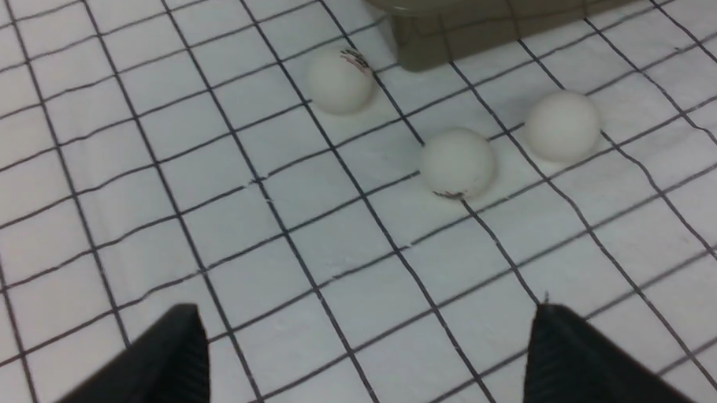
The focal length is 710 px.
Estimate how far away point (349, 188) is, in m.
0.41
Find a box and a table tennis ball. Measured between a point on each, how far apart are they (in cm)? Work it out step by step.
Box: pixel (516, 13), depth ≈ 42.8 cm
Table tennis ball: pixel (340, 81), depth ≈ 41.2 cm
Difference in the image plane ≈ 11.4 cm
Depth difference = 42.8 − 41.2 = 1.6 cm
Distance = √(difference in the image plane² + depth difference²) = √(11.4² + 1.6²) = 11.5 cm
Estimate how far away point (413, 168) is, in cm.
41.2
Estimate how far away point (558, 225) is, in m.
0.39
